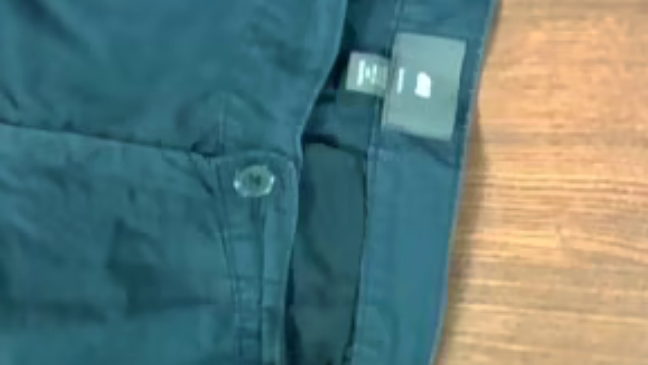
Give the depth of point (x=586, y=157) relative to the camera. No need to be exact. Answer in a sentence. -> The estimated depth of point (x=586, y=157) from the camera is 30cm.
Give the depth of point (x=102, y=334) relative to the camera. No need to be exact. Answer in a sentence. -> The estimated depth of point (x=102, y=334) from the camera is 35cm.
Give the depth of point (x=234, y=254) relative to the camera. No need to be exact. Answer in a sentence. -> The estimated depth of point (x=234, y=254) from the camera is 34cm.
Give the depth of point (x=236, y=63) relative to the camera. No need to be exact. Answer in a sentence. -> The estimated depth of point (x=236, y=63) from the camera is 33cm.
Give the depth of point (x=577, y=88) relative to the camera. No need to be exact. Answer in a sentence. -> The estimated depth of point (x=577, y=88) from the camera is 29cm.
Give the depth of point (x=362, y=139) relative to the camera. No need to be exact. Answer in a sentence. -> The estimated depth of point (x=362, y=139) from the camera is 32cm.
